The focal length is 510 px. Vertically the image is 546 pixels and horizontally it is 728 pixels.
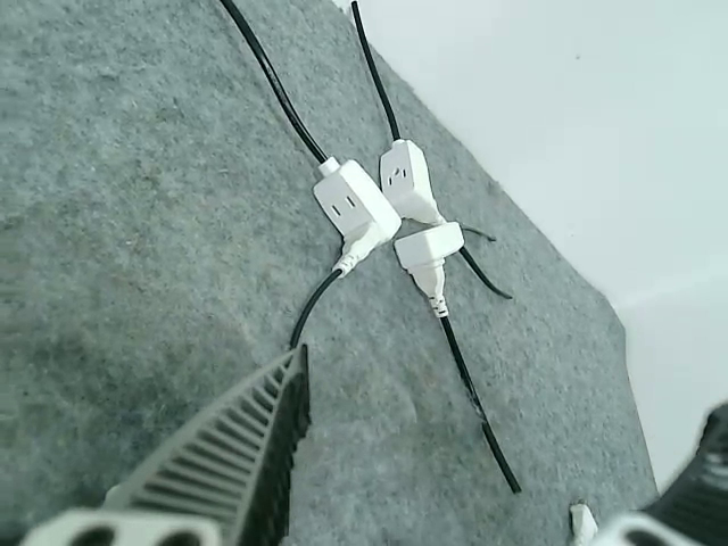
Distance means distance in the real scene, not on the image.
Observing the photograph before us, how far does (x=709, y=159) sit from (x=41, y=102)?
59.0cm

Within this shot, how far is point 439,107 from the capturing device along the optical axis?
489 mm

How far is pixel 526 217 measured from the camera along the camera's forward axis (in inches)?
23.67

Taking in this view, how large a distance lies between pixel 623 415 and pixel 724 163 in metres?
0.301

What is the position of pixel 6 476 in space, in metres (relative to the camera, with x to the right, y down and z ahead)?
(-0.098, 0.056, 0.141)

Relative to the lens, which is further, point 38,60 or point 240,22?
point 240,22

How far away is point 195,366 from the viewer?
19.8 cm

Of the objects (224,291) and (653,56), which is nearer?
(224,291)

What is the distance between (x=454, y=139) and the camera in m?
0.513

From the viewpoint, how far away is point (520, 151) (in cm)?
52.9

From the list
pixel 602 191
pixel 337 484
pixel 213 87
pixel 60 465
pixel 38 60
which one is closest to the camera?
pixel 60 465

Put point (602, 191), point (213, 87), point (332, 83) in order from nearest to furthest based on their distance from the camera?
point (213, 87), point (332, 83), point (602, 191)

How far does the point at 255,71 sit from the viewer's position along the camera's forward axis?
0.299m

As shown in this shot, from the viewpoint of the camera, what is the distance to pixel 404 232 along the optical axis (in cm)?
36.2

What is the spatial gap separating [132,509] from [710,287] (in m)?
0.785

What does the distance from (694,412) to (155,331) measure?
2.154 feet

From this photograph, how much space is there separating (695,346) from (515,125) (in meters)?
0.399

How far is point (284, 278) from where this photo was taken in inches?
10.03

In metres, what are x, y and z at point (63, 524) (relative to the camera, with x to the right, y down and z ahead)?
(-0.040, 0.033, 0.068)

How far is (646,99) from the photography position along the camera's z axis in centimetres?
47.7

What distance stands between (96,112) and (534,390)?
0.383 meters

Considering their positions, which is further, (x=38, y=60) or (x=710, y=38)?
(x=710, y=38)

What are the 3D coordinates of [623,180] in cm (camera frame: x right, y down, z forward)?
(28.4, -10.1, 55.7)
